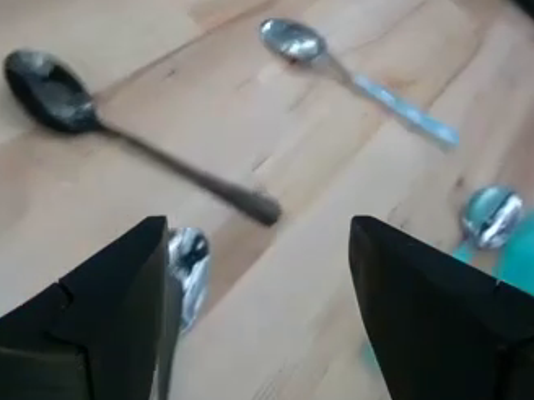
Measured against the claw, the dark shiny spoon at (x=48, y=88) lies left.
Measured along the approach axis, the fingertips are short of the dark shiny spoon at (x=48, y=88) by 16.4 centimetres.
